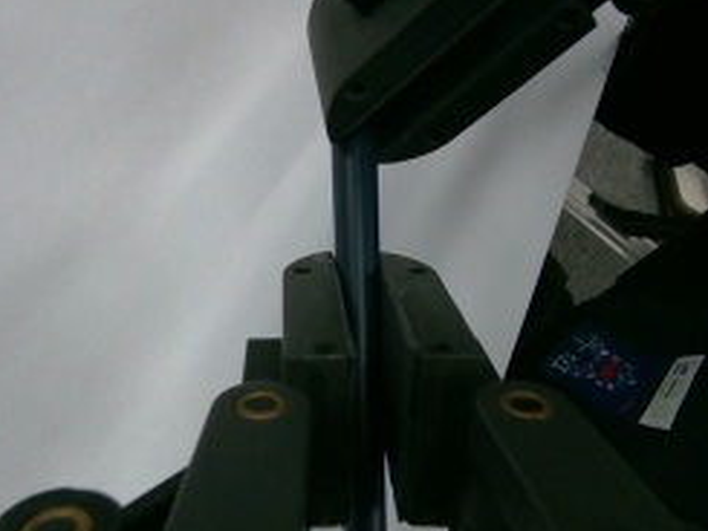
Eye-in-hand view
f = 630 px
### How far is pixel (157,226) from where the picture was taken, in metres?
About 0.158 metres

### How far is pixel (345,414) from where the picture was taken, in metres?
About 0.079 metres

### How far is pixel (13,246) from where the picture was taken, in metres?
About 0.138 metres

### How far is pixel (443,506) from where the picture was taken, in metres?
About 0.083 metres

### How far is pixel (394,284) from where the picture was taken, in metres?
About 0.095 metres

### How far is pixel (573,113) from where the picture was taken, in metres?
About 0.281 metres

